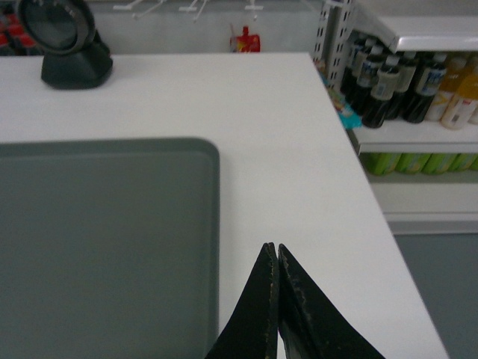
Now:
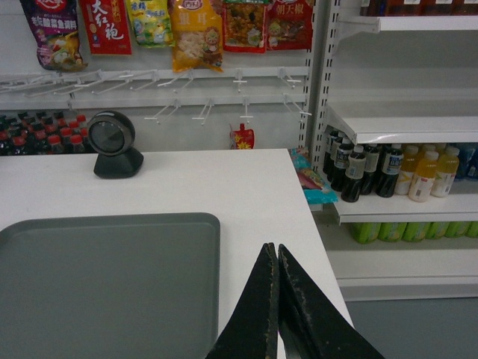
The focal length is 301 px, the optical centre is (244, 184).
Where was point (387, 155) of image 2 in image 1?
[425, 71]
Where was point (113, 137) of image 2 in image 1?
[62, 26]
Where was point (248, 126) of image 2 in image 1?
[254, 27]
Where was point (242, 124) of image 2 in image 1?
[245, 27]
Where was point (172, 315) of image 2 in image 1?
[146, 297]
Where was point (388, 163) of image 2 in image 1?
[424, 80]
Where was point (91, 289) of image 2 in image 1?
[25, 253]
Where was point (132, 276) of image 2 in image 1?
[89, 232]
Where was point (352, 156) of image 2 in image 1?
[382, 70]
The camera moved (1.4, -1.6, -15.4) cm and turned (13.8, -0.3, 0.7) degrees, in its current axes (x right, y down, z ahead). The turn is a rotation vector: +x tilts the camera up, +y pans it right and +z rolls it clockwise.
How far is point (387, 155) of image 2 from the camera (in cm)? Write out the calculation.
In image 1: (425, 71)
Lens distortion: small
With the camera's turn undone = (425, 71) rotated by (-13.8, 0.3, -0.7) degrees = (416, 146)
Parallax in x = 416 − 387 = 29 px
Pixels from centre = 416 − 244 = 172 px
Depth = (focal length × move right − pixels from centre × move ahead) ÷ parallax = (301 × 1.4 − 172 × (-15.4)) ÷ 29 = (421.4 − (-2648.8)) ÷ 29 = 3070.2 ÷ 29 = 105.9 cm
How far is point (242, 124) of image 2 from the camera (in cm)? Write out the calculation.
In image 1: (245, 27)
Lens distortion: small
With the camera's turn undone = (245, 27) rotated by (-13.8, 0.3, -0.7) degrees = (245, 110)
Parallax in y = 110 − 124 = -14 px
Pixels from centre = 110 − 184 = -74 px
Depth = (focal length × move down − pixels from centre × move ahead) ÷ parallax = (301 × (-1.6) − (-74) × (-15.4)) ÷ (-14) = (-481.6 − 1139.6) ÷ (-14) = -1621.2 ÷ (-14) = 115.8 cm
